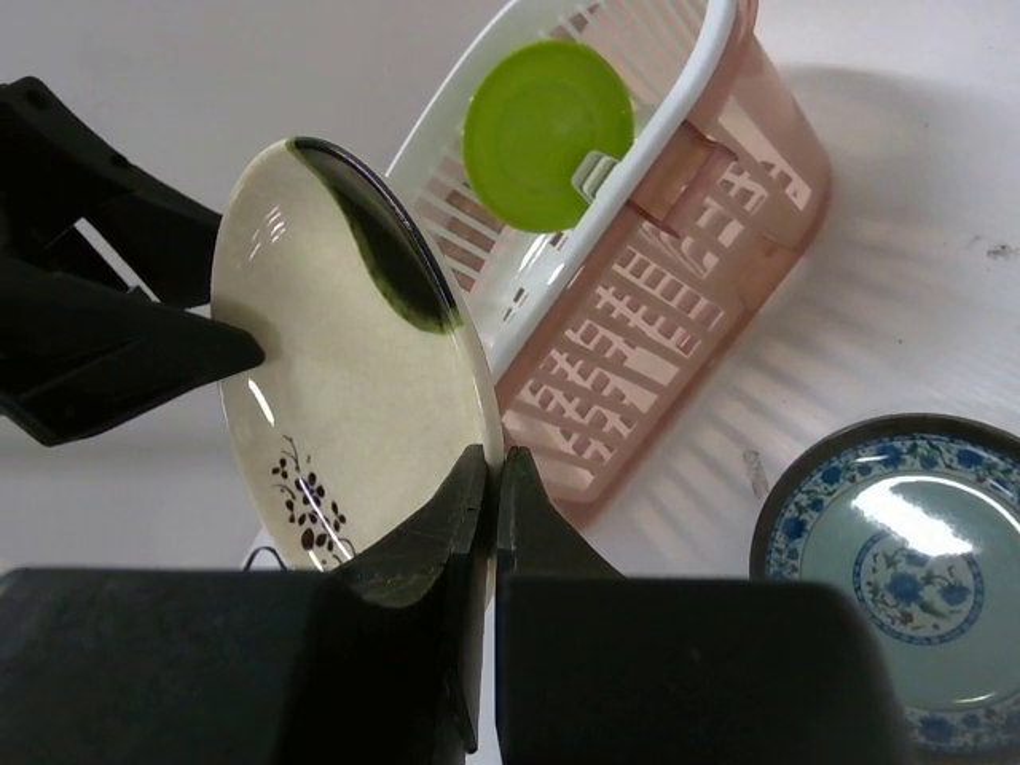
Question: What is the depth of the green plate at column 550, row 104 relative to the cream plate at column 370, row 394, as seen from the camera: closer or farther?
Answer: farther

Question: Keeping the blue-patterned plate at column 898, row 510 where it is, which way must the green plate at column 550, row 104 be moved to reach it, right or left?
Answer: right

Question: Compared with the green plate at column 550, row 104, is the cream plate at column 370, row 394 on the right or the left in the picture?
Answer: left

Question: Fingers open to 6 centimetres. Is the green plate at column 550, row 104 narrow enough for them?
Answer: no

Question: Relative to the photo, should the green plate at column 550, row 104 be pushed down or up so it arrives at the blue-patterned plate at column 898, row 510?
Answer: down

Question: Regarding the picture, is the blue-patterned plate at column 898, row 510 down or up from the cream plate at column 370, row 394?
Answer: down

Question: The green plate at column 550, row 104 stays put while the blue-patterned plate at column 898, row 510 is moved to it. Is that move closer to the camera or farther from the camera?
Answer: farther

